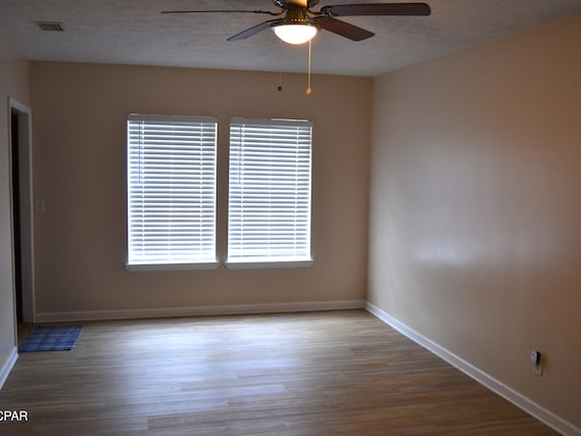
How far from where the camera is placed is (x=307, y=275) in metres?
5.70

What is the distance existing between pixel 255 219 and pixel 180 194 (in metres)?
0.82

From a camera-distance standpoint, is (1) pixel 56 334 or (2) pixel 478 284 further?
(1) pixel 56 334

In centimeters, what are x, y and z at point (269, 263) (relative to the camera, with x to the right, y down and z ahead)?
(-23, 49, 554)

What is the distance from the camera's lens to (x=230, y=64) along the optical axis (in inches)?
195

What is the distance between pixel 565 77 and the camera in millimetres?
3154

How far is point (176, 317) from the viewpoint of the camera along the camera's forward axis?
534cm

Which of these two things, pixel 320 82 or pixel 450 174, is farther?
pixel 320 82

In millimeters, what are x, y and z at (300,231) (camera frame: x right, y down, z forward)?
(110, 144, 5655)

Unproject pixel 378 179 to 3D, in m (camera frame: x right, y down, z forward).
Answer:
(0.93, -0.41, 5.56)

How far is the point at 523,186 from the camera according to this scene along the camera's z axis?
3.47 m

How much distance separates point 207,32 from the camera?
3.67m

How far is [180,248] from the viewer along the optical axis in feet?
17.5

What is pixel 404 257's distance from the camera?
503cm

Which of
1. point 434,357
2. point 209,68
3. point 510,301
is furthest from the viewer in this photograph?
point 209,68

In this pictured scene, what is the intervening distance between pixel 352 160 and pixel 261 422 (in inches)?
128

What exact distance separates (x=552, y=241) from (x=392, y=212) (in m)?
2.11

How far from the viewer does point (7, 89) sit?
3.95 meters

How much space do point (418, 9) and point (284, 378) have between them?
268 centimetres

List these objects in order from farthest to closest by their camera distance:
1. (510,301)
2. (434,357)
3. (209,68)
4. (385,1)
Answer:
(209,68)
(434,357)
(510,301)
(385,1)

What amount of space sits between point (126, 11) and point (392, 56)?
227 centimetres

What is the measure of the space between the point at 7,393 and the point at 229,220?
2.59 m

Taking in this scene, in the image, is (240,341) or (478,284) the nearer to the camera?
(478,284)
